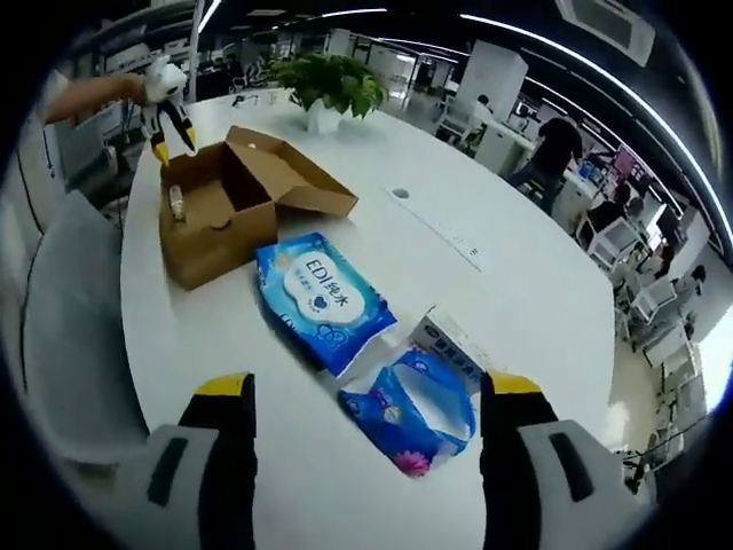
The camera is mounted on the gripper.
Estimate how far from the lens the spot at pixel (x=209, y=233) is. approx. 0.244 m
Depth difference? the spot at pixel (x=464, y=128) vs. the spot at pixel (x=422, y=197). approx. 2.075 m
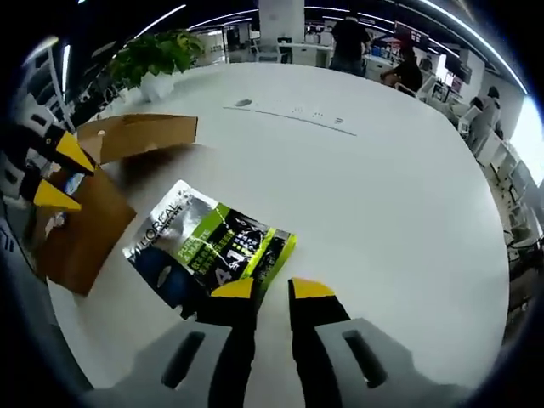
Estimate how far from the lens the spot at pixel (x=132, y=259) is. approx. 0.145 m
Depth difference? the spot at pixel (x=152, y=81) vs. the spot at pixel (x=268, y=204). approx. 0.245 m
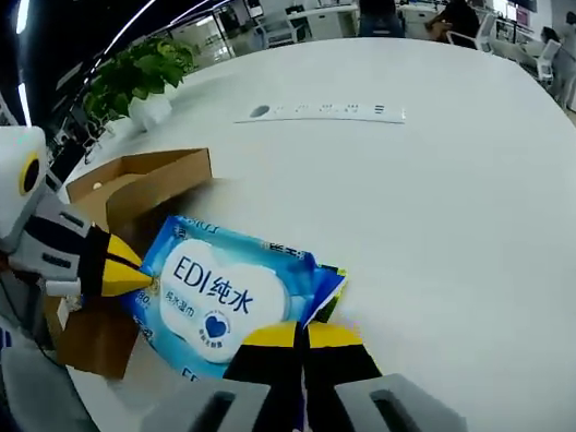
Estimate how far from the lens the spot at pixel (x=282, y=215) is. approx. 0.233 m
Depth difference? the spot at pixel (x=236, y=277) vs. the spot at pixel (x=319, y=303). approx. 0.025 m
